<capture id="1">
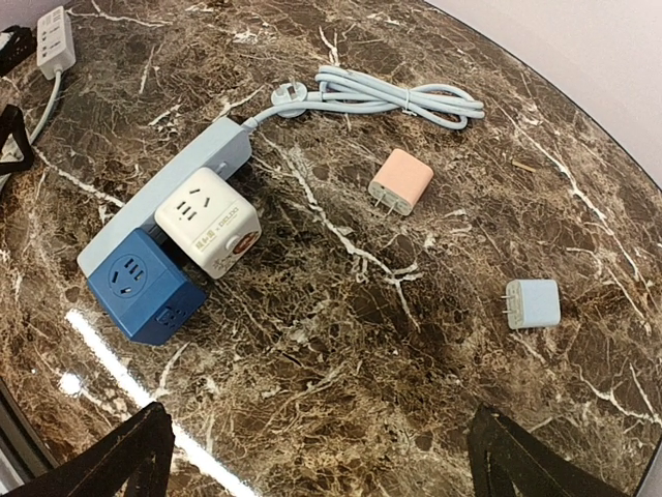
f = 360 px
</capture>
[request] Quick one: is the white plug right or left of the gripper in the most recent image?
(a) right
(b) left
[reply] (b) left
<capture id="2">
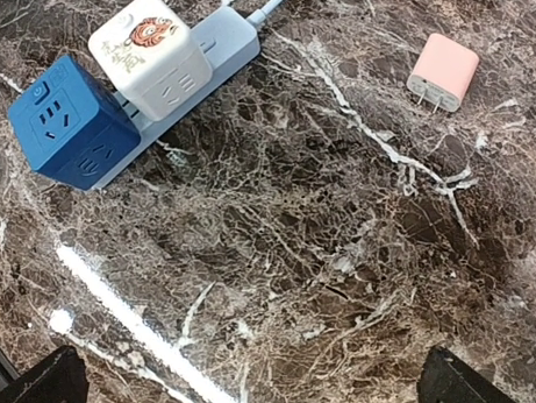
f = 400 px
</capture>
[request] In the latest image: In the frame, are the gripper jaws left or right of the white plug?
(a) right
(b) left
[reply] (a) right
